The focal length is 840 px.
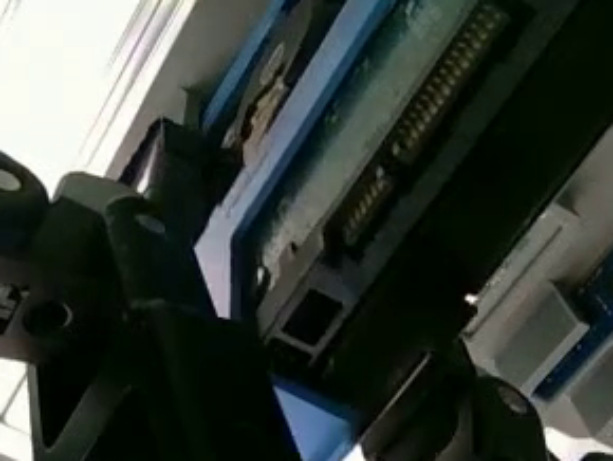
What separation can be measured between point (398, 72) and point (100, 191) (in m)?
0.04

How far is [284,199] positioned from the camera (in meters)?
0.13

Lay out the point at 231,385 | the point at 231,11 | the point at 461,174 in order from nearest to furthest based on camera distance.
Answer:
1. the point at 231,385
2. the point at 461,174
3. the point at 231,11

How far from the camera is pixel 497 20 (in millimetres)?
101

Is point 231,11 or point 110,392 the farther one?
point 231,11

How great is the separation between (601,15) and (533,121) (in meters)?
0.01

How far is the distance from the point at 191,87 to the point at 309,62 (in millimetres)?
107

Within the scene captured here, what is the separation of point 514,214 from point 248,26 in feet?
0.49

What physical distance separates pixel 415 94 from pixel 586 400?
0.745ft

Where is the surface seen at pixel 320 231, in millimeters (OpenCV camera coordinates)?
(2, 0, 112)

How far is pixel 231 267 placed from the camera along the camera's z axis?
12.8 cm

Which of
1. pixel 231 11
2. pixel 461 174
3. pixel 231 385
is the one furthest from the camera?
pixel 231 11

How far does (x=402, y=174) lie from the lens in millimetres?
108

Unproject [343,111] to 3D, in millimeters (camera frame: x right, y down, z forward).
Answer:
(5, -17, 126)

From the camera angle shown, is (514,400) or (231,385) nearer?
(231,385)

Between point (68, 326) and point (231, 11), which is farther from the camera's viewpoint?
point (231, 11)

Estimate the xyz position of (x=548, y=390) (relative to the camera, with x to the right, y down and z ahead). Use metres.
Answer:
(0.079, 0.053, 0.280)

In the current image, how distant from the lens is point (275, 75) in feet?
0.56

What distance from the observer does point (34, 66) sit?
0.821 ft

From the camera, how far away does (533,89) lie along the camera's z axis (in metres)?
0.10

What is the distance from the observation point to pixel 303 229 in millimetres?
117

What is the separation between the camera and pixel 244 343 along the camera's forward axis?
0.09m
